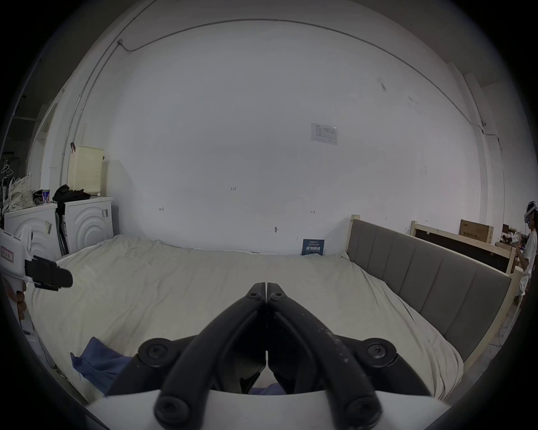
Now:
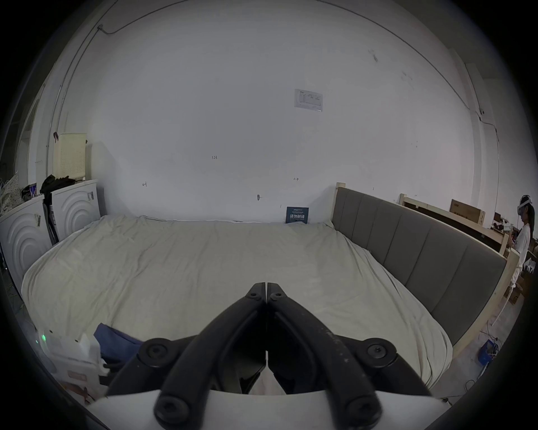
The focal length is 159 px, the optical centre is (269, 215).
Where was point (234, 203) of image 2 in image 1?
[252, 235]
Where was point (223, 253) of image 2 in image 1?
[244, 286]
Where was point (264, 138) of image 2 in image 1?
[282, 172]
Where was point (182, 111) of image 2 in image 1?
[202, 140]
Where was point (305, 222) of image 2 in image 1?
[321, 254]
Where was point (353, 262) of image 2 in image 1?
[370, 293]
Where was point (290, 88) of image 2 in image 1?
[307, 121]
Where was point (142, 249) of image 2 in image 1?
[160, 276]
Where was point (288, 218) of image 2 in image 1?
[304, 250]
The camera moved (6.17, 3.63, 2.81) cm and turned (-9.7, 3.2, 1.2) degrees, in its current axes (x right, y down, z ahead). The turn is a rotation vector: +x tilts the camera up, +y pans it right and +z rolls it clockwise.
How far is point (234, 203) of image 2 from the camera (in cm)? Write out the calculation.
Same point in image 1: (252, 235)
Lens distortion: small
Without the rotation = (252, 235) rotated by (9.7, -3.2, -1.2) degrees = (243, 208)
Parallax in x = 243 - 234 = 9 px, too small to triangulate
Depth ~ 118.2 cm
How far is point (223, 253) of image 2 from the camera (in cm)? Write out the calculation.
Same point in image 1: (244, 286)
Lens distortion: small
Without the rotation = (244, 286) rotated by (9.7, -3.2, -1.2) degrees = (238, 257)
Parallax in x = 238 - 223 = 15 px
Pixels from centre = 238 - 269 = -31 px
Depth = (focal length * move right - pixels from centre * move ahead) / parallax = (159 * 6.17 - (-31) * 2.81) / 15 = (981.03 - (-87.11)) / 15 = 1068.14 / 15 = 71.2 cm
